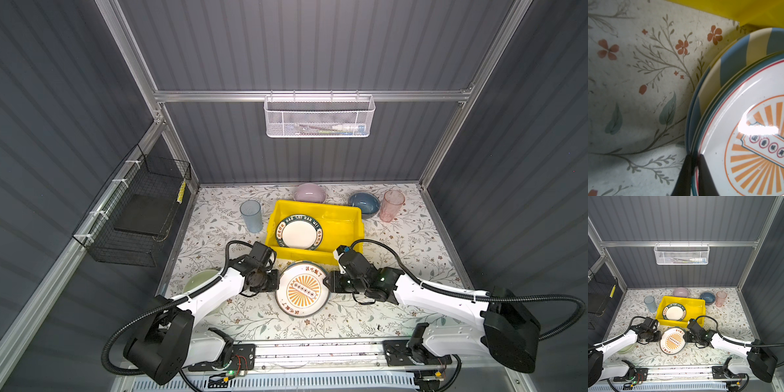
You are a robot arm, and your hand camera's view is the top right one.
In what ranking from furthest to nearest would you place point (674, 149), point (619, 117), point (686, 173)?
point (674, 149) > point (619, 117) > point (686, 173)

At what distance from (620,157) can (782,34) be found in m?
0.200

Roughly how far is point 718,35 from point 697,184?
12.8 cm

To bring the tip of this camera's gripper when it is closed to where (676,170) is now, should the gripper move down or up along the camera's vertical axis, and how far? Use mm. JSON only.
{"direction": "down", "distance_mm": 26}

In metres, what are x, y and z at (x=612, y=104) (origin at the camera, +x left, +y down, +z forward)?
(0.060, 0.005, 0.096)

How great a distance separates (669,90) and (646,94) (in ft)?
0.067

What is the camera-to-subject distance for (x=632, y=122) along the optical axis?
0.103 m

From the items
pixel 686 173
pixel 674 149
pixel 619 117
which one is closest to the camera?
pixel 686 173

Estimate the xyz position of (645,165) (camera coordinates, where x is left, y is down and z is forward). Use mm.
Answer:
(40, 63, 114)

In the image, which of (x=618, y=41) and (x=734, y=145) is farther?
(x=734, y=145)

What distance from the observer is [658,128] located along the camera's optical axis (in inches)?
4.36

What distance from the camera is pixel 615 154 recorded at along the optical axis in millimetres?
105

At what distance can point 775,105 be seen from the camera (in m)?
0.104

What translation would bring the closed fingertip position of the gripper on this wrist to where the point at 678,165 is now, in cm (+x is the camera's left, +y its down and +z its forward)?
(1.5, 1.9, 3.1)

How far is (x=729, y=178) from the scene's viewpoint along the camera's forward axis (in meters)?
0.116

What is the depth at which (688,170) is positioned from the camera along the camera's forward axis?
0.074 m

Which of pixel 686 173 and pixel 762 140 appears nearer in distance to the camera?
pixel 686 173

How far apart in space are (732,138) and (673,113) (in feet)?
0.206

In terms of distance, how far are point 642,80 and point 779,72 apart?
11.9cm

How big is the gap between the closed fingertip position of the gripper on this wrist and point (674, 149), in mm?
32

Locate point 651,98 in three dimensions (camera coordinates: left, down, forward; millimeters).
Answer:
(31, 0, 103)

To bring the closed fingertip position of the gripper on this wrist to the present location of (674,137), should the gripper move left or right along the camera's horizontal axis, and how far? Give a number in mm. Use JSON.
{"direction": "left", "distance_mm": 18}

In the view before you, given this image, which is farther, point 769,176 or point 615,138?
point 769,176

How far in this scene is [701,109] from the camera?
10.2cm

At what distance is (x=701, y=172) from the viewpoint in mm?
72

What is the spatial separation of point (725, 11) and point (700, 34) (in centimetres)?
2.9

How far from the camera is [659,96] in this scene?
105 mm
